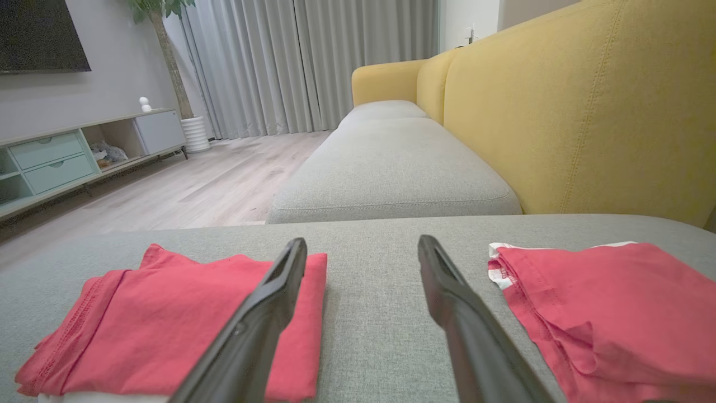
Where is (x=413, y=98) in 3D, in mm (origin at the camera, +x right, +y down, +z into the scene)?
(511, -1166, 2553)

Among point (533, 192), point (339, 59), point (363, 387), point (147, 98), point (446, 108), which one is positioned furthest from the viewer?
point (339, 59)

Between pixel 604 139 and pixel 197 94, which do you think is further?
pixel 197 94

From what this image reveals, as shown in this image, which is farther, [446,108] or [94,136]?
[94,136]

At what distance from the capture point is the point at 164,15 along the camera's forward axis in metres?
2.689

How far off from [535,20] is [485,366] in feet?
2.824

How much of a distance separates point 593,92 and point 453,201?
0.892ft

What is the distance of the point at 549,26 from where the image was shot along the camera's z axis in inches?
20.51

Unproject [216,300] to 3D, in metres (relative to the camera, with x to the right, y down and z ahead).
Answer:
(-0.108, 0.058, 0.207)

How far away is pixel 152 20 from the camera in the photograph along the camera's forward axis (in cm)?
253.3

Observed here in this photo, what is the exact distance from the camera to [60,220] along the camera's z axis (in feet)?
5.234

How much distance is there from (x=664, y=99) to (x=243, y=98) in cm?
396.4

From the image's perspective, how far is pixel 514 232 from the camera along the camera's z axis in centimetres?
34.4

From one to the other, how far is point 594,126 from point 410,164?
1.154 ft

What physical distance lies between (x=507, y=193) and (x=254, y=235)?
492 millimetres

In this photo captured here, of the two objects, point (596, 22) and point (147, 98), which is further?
point (147, 98)

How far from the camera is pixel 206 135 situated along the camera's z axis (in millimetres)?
3093

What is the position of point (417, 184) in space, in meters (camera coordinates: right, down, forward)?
(0.125, -0.084, 0.587)

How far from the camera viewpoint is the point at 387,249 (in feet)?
1.053

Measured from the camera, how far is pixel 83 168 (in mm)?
1769

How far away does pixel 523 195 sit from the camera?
1.921 feet

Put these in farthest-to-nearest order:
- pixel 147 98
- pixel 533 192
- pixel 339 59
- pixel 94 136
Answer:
pixel 339 59 → pixel 147 98 → pixel 94 136 → pixel 533 192

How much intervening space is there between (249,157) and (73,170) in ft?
4.078
